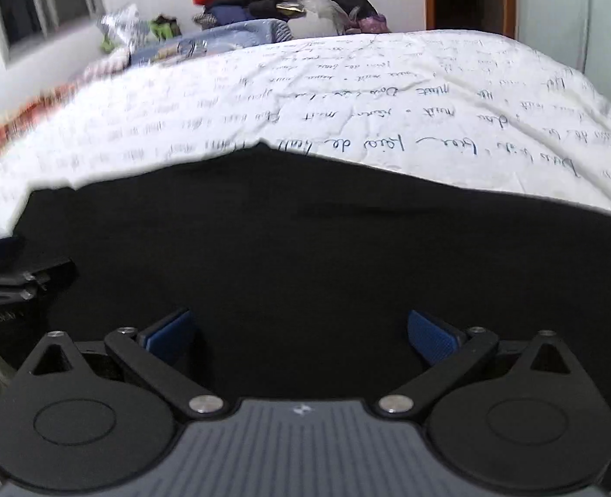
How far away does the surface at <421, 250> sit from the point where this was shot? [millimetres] 156 millimetres
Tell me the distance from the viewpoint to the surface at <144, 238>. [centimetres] 19.1 centimetres
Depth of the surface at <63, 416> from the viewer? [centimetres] 4.5 centimetres
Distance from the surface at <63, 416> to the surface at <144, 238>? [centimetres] 16.1 centimetres
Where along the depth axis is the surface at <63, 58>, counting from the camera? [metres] 1.737 metres
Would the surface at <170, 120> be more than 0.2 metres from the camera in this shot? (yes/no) yes
